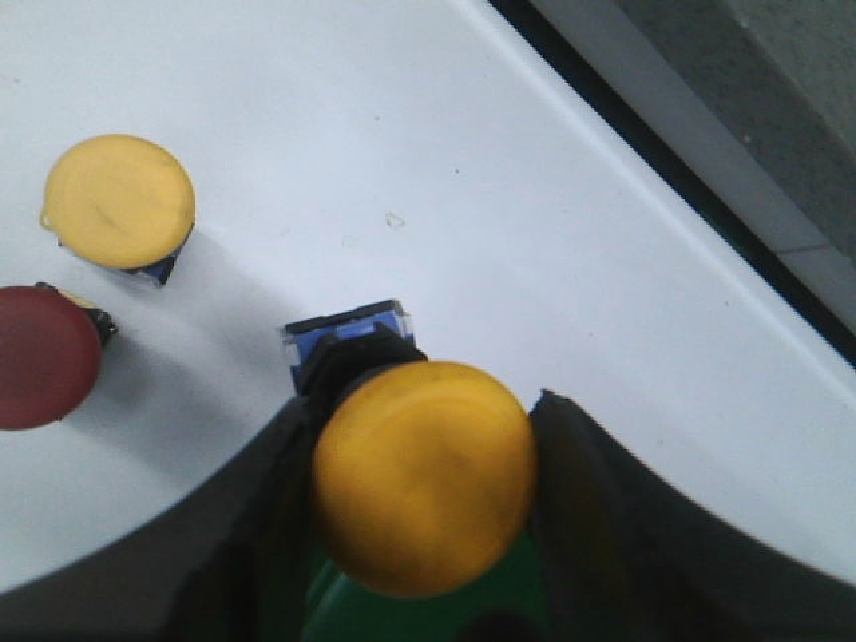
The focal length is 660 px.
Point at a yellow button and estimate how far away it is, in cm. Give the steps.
Position in the image: (121, 203)
Endpoints: (107, 267), (133, 137)
Apparent span = sqrt((133 - 107)^2 + (267 - 137)^2) = 133 px
True span: about 3.7 cm
Distance = focal length * true span / apparent span = 660 * 3.7 / 133 = 18.4 cm
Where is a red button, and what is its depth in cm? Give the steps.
Position in the image: (48, 337)
Endpoints: (50, 290), (50, 420)
Apparent span = 420 - 290 = 130 px
True span: about 3.4 cm
Distance = focal length * true span / apparent span = 660 * 3.4 / 130 = 17.3 cm
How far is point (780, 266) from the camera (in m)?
0.380
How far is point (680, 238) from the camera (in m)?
0.359
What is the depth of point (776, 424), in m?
0.378
